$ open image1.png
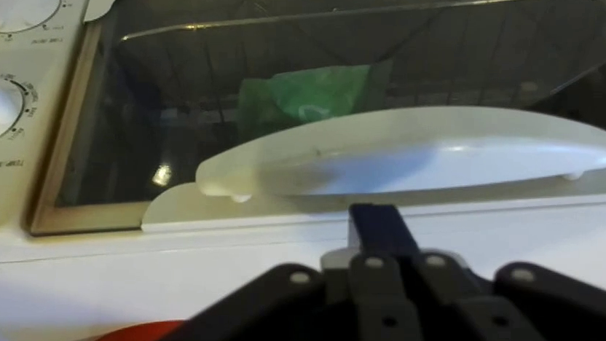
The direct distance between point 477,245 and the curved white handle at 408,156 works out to 6.7 cm.
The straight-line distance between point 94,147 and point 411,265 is 16.5 cm.
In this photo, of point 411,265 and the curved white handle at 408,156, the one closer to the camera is point 411,265.
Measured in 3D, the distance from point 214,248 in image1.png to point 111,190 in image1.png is 7.0 cm.
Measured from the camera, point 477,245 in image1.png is 21.6 cm away.
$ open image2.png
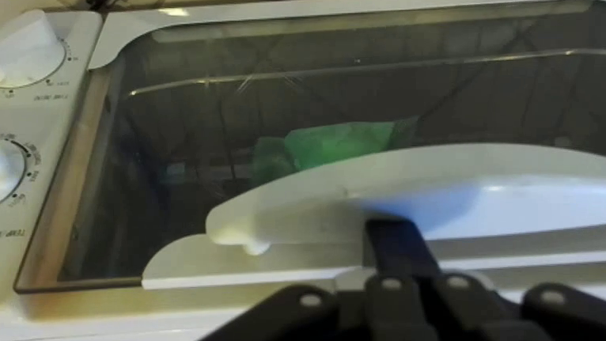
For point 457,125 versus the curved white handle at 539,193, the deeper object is point 457,125.
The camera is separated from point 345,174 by 16.3 cm.
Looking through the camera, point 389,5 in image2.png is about 30.2 cm away.
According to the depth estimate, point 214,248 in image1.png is 20.2 cm from the camera.
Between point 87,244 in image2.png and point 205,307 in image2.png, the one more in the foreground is point 205,307 in image2.png.
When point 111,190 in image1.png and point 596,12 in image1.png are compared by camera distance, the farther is point 596,12 in image1.png.
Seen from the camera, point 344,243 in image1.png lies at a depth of 20.5 cm.
